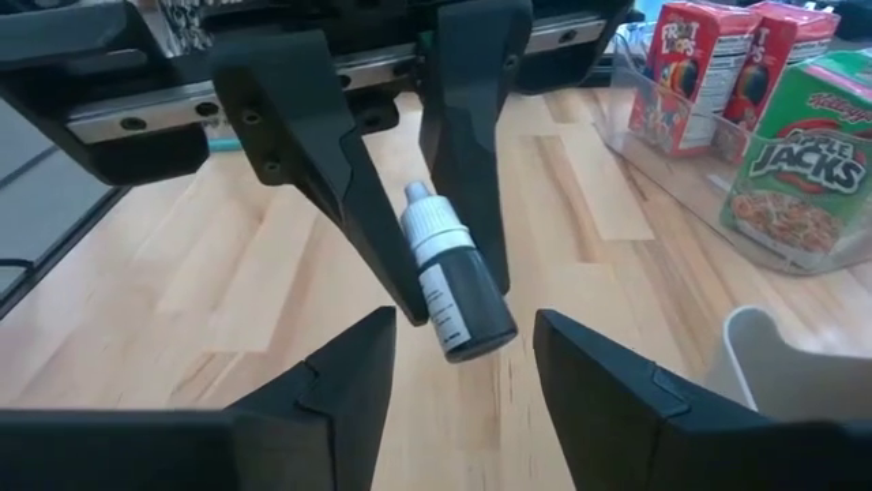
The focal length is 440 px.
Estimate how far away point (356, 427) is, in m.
0.07
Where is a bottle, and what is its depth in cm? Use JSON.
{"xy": [470, 318], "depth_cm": 10.2}
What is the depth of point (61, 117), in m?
0.12
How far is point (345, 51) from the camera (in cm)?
13.5
